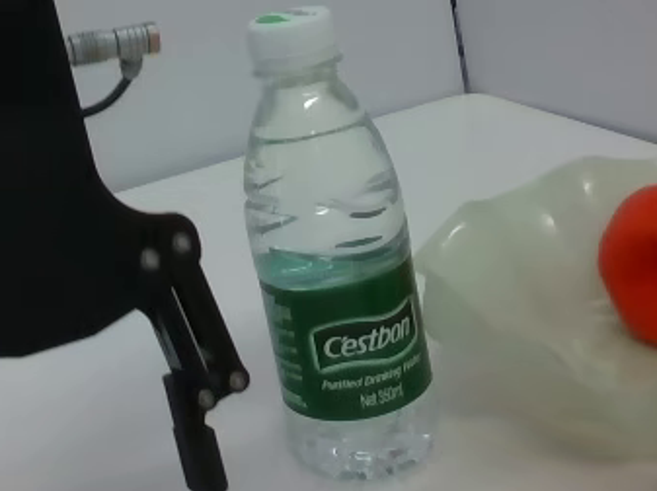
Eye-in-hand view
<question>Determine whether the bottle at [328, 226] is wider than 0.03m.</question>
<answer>yes</answer>
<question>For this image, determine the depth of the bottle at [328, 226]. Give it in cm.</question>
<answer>The bottle at [328, 226] sits about 42.7cm away.</answer>
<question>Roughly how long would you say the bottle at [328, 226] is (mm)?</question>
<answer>I'd put the bottle at [328, 226] at 180mm.</answer>
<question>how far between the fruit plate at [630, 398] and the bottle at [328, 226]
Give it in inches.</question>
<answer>They're about 4.5in apart.</answer>
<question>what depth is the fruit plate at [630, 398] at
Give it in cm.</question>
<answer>39.5cm.</answer>
